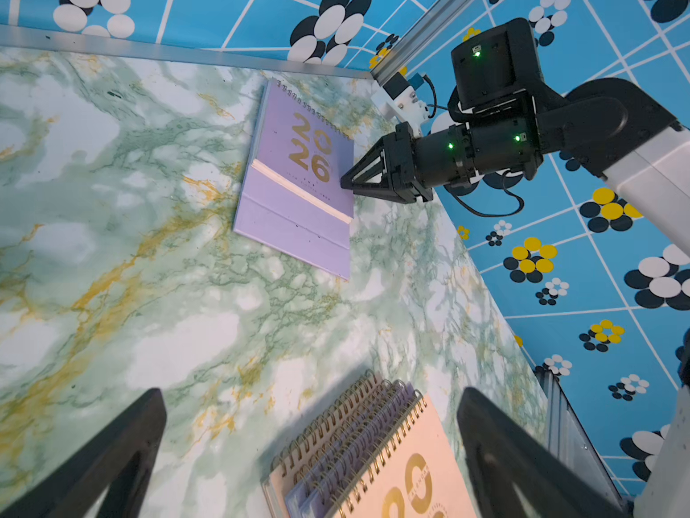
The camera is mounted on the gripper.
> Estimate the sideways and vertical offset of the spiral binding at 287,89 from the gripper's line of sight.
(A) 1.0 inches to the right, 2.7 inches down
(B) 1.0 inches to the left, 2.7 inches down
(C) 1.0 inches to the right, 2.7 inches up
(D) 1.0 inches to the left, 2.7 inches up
D
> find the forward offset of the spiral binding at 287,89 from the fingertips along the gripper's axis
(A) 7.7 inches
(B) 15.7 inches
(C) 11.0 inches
B
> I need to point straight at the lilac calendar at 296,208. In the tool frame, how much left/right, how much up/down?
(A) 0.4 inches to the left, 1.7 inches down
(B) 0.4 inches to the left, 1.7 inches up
A
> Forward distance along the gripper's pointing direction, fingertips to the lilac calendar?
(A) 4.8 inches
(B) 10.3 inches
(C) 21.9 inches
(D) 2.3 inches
B
